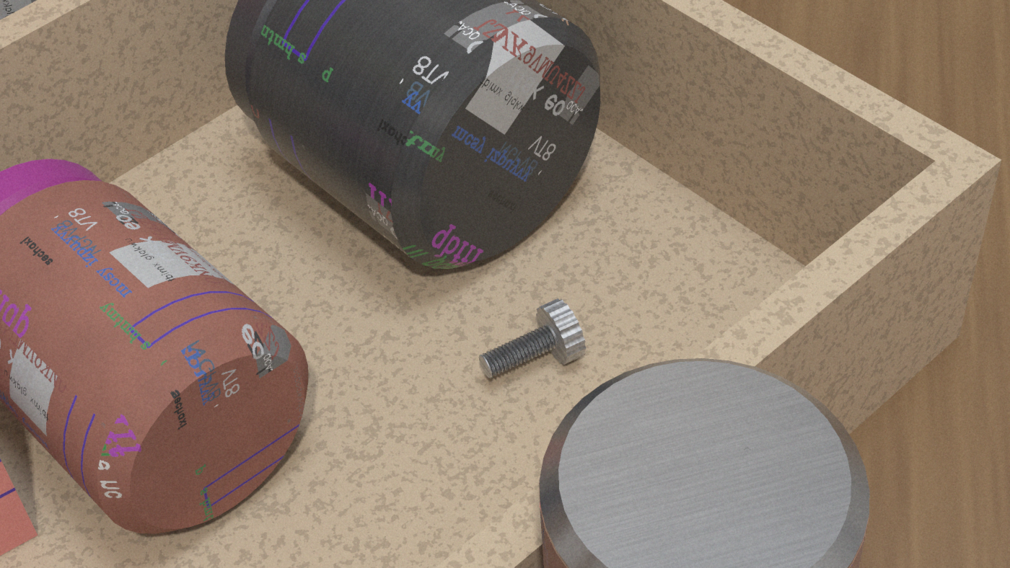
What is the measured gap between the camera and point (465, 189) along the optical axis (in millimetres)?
487

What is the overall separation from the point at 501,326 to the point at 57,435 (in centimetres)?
14.3

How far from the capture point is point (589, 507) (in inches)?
12.55

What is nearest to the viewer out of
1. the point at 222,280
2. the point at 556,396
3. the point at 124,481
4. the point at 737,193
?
the point at 124,481

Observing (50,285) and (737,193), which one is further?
(737,193)

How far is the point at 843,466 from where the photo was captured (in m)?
0.322

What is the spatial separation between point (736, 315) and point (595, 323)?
4.4 cm

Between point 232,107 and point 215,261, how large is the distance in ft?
0.248

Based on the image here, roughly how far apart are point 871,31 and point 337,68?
221 millimetres

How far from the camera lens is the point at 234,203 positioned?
1.807 ft

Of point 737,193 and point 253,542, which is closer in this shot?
point 253,542

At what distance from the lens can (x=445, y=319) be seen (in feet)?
1.676

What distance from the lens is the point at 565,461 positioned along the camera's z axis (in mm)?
326

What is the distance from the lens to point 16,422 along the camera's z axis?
493 mm

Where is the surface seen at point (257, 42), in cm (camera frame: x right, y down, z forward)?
(-7.8, -7.6, 50.9)

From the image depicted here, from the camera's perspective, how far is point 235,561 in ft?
1.493

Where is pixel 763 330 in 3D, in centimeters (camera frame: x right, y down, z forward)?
(6.5, 1.2, 40.7)

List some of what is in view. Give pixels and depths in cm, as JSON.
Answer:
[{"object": "jar", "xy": [136, 354], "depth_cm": 41.8}]
